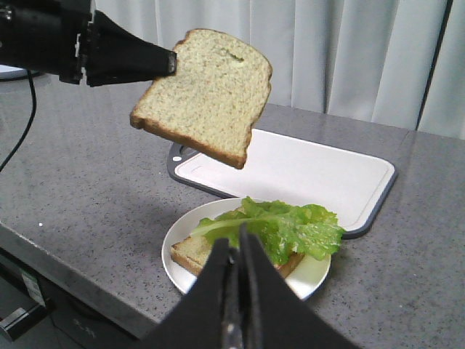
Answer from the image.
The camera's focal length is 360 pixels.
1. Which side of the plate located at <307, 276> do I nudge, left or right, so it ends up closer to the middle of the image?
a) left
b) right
b
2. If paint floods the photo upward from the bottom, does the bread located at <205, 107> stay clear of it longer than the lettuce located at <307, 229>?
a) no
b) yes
b
